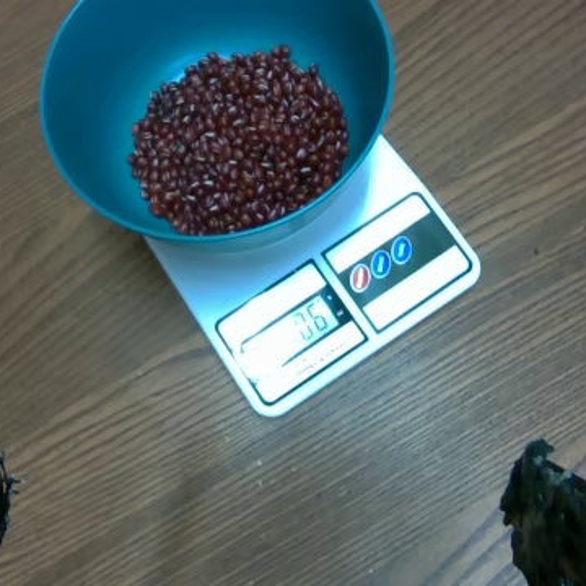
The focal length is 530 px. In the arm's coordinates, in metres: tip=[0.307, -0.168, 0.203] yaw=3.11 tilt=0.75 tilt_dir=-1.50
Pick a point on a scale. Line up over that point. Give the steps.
Scale: pixel (300, 301)
Spot straight below the gripper: (299, 463)
Error right in the image ≈ 0.002 m
Error up in the image ≈ 0.087 m
Image right, in the arm's axes = (cos(yaw), sin(yaw)) = (cos(3.11), sin(3.11)) = (-1.000, 0.032)
Image up, in the arm's axes = (-sin(yaw), cos(yaw)) = (-0.032, -1.000)
Move = error right · image right + error up · image up = 0.002 · (-1.000, 0.032) + 0.087 · (-0.032, -1.000) = (-0.005, -0.087) m
New position = tip + move = (0.307, -0.168) + (-0.005, -0.087) = (0.302, -0.255) m
Distance to move = √((-0.005)² + (-0.087)²) = 0.087 m
Already lined up (within 0.02 m)? 0.087 ≥ 0.02, so no
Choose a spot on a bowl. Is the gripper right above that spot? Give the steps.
Bowl: pixel (129, 43)
Spot straight below the gripper: (299, 463)
Error right in the image ≈ -0.090 m
Error up in the image ≈ 0.224 m
Image right, in the arm's axes = (cos(yaw), sin(yaw)) = (cos(3.11), sin(3.11)) = (-1.000, 0.032)
Image up, in the arm's axes = (-sin(yaw), cos(yaw)) = (-0.032, -1.000)
Move = error right · image right + error up · image up = -0.090 · (-1.000, 0.032) + 0.224 · (-0.032, -1.000) = (0.083, -0.227) m
New position = tip + move = (0.307, -0.168) + (0.083, -0.227) = (0.390, -0.395) m
Distance to move = √(0.083² + (-0.227)²) = 0.242 m
Lined up (within 0.02 m)? 0.242 ≥ 0.02, so no
